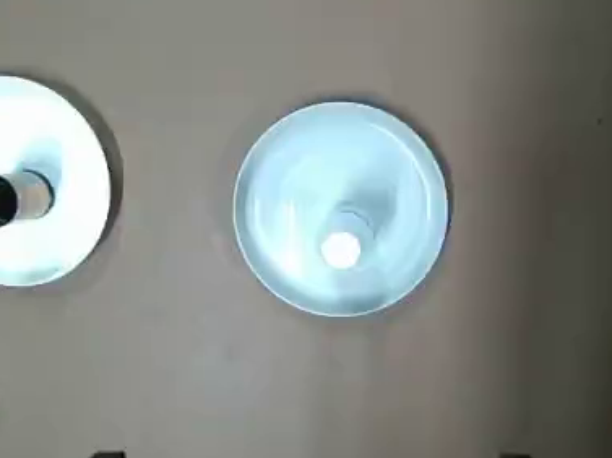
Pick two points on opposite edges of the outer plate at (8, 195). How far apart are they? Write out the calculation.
Real size ≈ 18.4 cm
Edge pixels: (8, 77), (8, 285)
Size in pixels = 285 - 77 = 208 px
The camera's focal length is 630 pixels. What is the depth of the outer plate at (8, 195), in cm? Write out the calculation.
Distance from the camera = focal length · real size / size in pixels = 630 · 18.4 / 208 = 55.7 cm
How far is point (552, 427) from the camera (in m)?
0.59
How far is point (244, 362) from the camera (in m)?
0.59
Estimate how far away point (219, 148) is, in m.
0.56
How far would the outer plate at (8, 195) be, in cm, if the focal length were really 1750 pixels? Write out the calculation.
Distance from the camera = focal length · real size / size in pixels = 1750 · 18.4 / 208 = 154.8 cm
